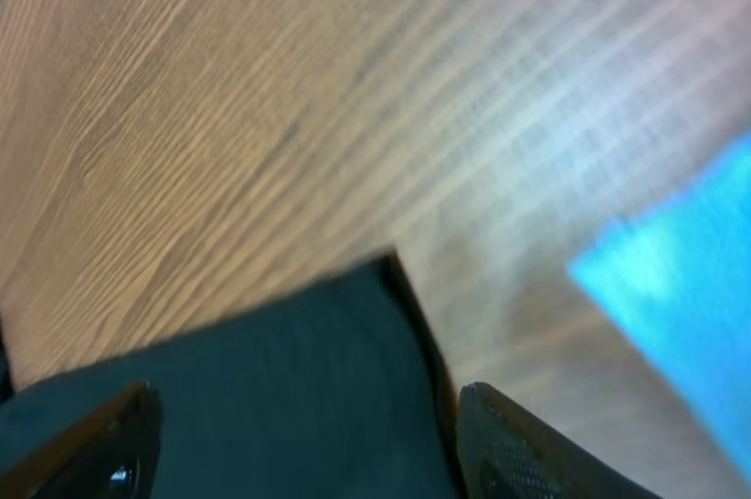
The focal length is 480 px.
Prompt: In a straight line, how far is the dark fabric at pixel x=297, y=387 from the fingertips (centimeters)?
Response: That's about 12.5 cm.

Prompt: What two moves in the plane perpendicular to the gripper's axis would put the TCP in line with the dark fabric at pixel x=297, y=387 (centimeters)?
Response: Shift 0.5 cm to the left and 8.1 cm down.

